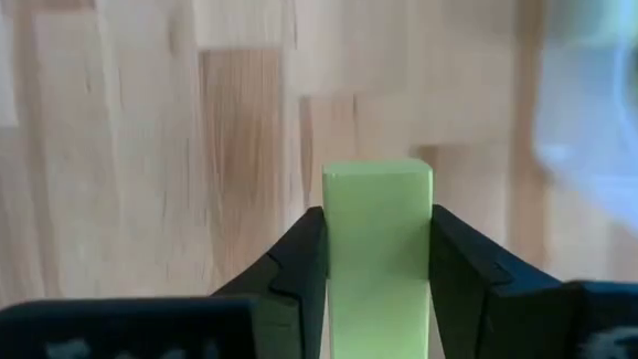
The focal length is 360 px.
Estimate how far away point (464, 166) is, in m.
0.157
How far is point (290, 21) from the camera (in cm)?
15.2
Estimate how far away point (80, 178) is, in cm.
16.8
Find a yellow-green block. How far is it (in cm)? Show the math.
Location: (376, 192)
Endpoints: (329, 259), (427, 259)
Size in the image = 427 - 329 = 98 px
Physical size ≈ 2.6 cm
Distance = focal length × physical size / size in the image = 360 × 2.6 / 98 = 9.6 cm
